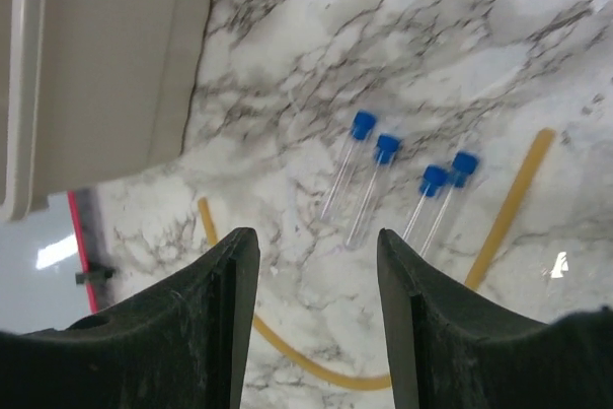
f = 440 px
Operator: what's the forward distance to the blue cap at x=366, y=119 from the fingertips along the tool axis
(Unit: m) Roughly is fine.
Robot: ~0.13 meters.
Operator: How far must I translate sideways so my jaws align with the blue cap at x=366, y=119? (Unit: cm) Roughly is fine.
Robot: Right 3 centimeters.
